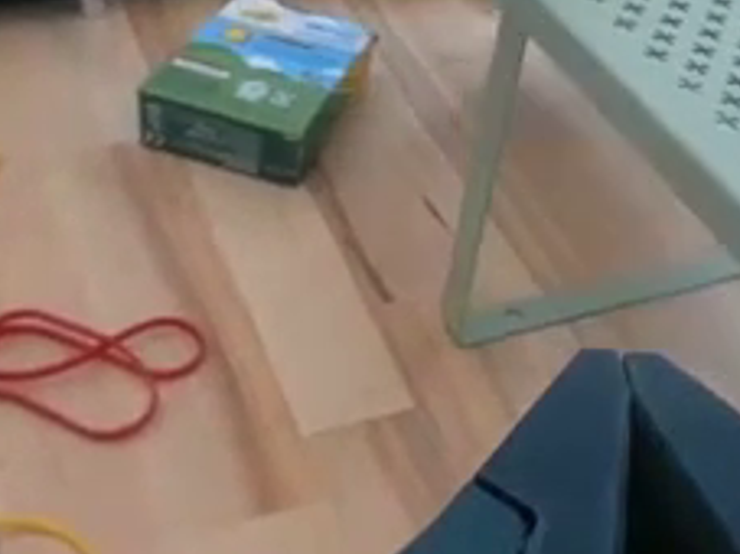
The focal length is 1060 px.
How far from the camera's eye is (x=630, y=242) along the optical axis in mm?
452

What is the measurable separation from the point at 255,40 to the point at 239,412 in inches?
7.87

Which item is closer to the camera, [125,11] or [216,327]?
[216,327]

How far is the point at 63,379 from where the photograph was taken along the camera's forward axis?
372 mm

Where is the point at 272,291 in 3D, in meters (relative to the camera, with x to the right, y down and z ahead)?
(-0.035, 0.005, 0.411)

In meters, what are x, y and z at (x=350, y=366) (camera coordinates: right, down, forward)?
(-0.005, 0.031, 0.386)

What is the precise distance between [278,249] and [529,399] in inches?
4.68

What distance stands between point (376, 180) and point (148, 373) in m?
0.143

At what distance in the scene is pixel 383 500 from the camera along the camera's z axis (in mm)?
345

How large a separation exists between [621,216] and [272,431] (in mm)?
194

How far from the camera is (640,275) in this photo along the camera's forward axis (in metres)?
0.436

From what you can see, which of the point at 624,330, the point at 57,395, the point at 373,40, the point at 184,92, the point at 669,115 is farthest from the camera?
the point at 373,40

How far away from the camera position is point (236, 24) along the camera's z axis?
0.503 m

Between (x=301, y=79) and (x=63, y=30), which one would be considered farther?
(x=63, y=30)

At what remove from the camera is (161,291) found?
0.407m

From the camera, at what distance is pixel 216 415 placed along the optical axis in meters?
0.365

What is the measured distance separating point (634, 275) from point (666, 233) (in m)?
0.037

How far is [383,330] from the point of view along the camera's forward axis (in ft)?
1.316

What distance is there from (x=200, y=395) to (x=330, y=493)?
59mm

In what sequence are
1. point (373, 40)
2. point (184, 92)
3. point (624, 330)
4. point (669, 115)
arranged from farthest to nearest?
point (373, 40) > point (184, 92) > point (624, 330) > point (669, 115)

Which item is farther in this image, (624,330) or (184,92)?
(184,92)

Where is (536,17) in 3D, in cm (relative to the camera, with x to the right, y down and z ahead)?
(4.7, -7.2, 28.8)

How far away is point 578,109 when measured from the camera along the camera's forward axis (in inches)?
20.92
